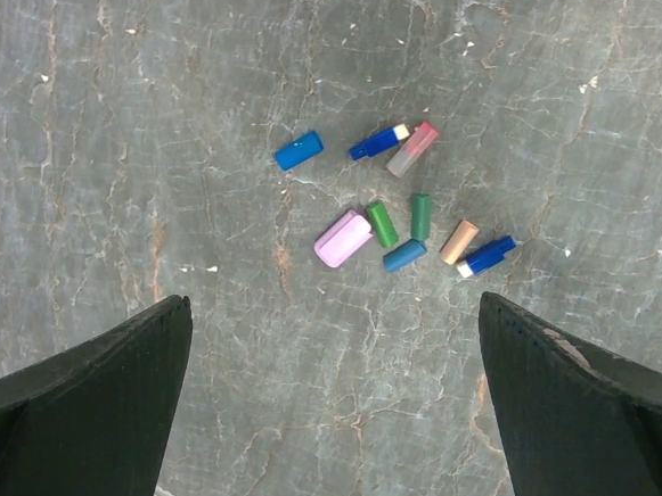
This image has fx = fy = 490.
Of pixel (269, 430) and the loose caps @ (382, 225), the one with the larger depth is pixel (269, 430).
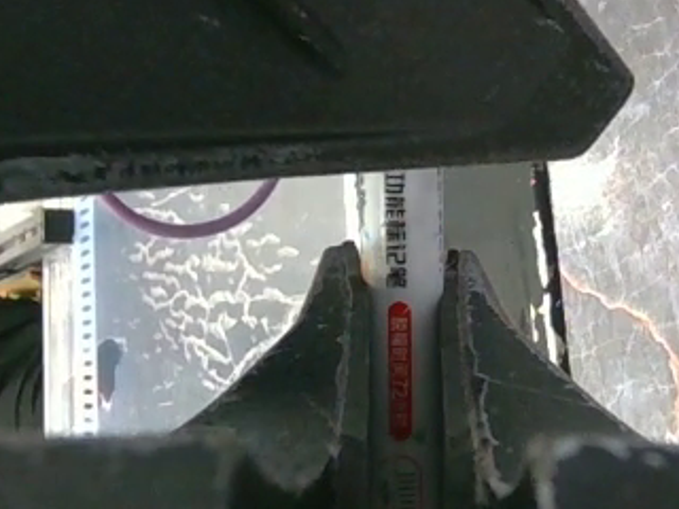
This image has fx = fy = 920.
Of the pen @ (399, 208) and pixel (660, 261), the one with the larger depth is pixel (660, 261).
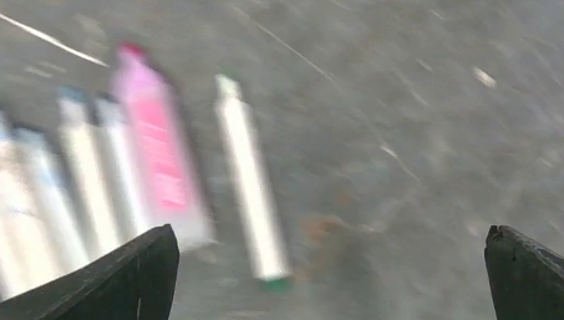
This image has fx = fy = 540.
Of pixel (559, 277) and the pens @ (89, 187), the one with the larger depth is the pens @ (89, 187).
